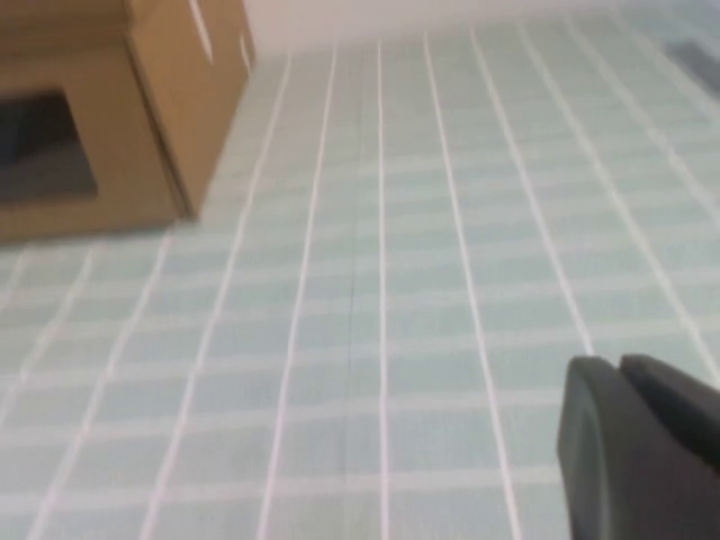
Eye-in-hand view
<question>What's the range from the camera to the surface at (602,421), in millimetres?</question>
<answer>About 90 mm.</answer>
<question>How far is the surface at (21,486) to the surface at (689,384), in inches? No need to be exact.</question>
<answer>About 11 in.</answer>
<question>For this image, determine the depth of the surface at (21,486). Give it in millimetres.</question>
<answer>About 290 mm.</answer>
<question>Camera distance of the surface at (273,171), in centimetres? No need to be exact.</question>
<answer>About 50 cm.</answer>
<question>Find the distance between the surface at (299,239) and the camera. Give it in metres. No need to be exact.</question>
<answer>About 0.43 m.</answer>
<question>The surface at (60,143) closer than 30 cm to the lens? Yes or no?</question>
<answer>No.</answer>
